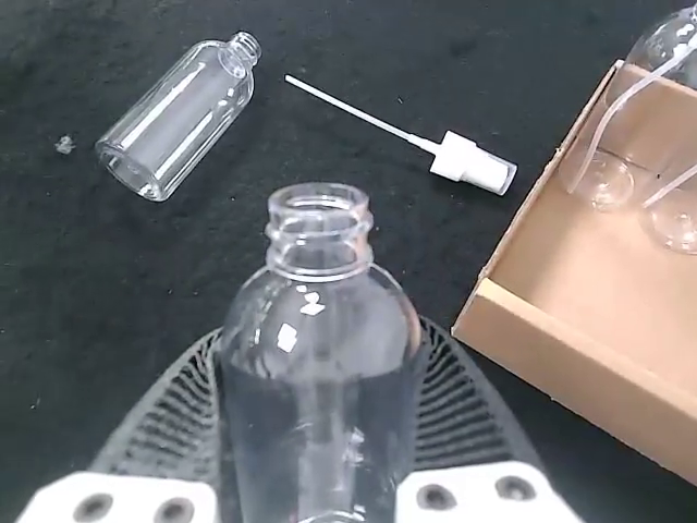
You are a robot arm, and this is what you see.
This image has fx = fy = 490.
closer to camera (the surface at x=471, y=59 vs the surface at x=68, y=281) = the surface at x=68, y=281
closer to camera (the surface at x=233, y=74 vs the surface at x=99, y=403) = the surface at x=99, y=403
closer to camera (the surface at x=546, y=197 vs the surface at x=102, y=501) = the surface at x=102, y=501
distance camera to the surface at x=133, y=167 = 25.3 centimetres
